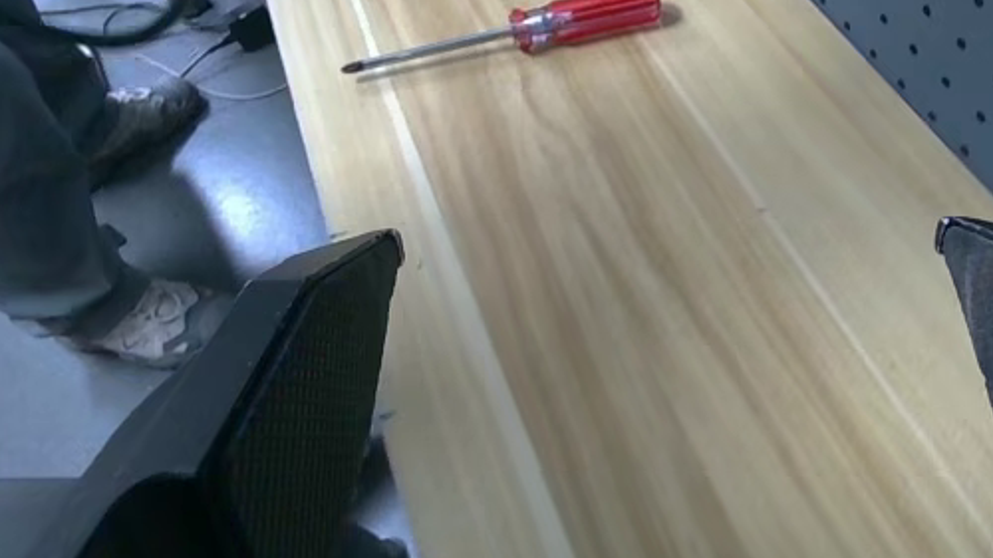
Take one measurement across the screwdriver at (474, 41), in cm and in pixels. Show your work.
Actual size ≈ 18.2 cm
Opposite edges: (342, 71), (660, 1)
Apparent size = √((660 − 342)² + (71 − 1)²) = 326 px
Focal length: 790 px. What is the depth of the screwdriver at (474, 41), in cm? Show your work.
Depth = focal length × actual size ÷ apparent size = 790 × 18.2 ÷ 326 = 44.1 cm
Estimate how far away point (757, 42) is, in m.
0.43
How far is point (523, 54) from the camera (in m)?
0.44
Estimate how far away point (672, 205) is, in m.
0.37
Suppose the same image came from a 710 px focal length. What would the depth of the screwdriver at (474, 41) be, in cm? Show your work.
Depth = focal length × actual size ÷ apparent size = 710 × 18.2 ÷ 326 = 39.6 cm
